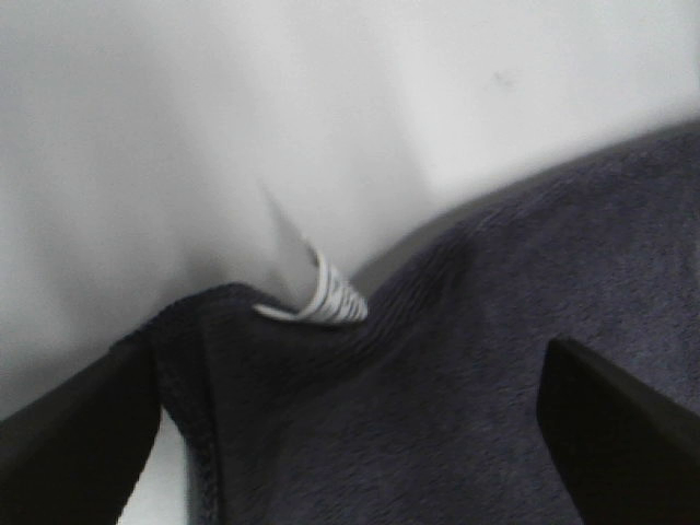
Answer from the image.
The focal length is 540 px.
Input: The gripper should point straight at the dark charcoal-grey towel located at 395,418. How far must it move in each in-plane direction (inches)?
Output: 0.5 to the right and 0.9 down
Input: For alignment with the white tag located at 336,303, what lateral step should the arm take (inches)?
Output: 0.1 to the left
Input: How far in front of the end effector tip, along its axis, is the dark charcoal-grey towel located at 395,418 (inches)? Digits only.
Output: 0.6
Input: Work out how far the white tag located at 336,303 is from the camera's viewpoint. Measure in inches. Digits only.
Output: 5.3
